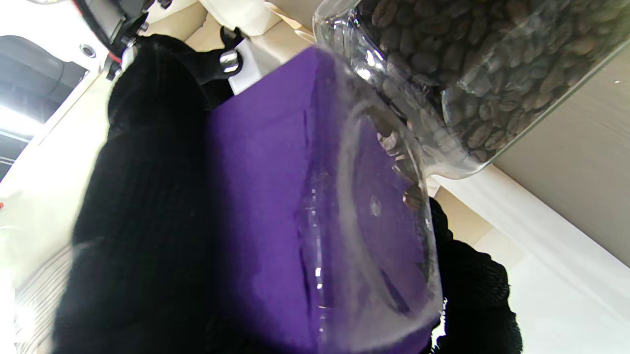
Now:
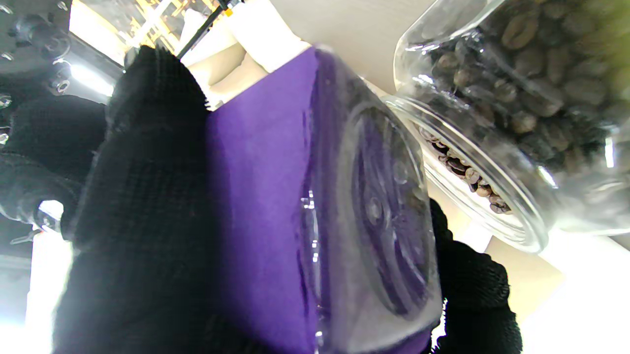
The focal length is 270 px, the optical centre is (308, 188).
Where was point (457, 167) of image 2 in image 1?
hidden
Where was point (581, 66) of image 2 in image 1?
[424, 40]
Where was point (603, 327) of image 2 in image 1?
[516, 265]
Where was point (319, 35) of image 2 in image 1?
out of view
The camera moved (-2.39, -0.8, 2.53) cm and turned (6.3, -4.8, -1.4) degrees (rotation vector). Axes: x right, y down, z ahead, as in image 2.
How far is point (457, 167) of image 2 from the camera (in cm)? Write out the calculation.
Match in image 1: hidden, so can't triangulate
Depth: about 13.5 cm
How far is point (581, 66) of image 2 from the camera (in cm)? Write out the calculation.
Match in image 1: (424, 40)
Lens distortion: too large to triangulate
Depth: about 7.2 cm
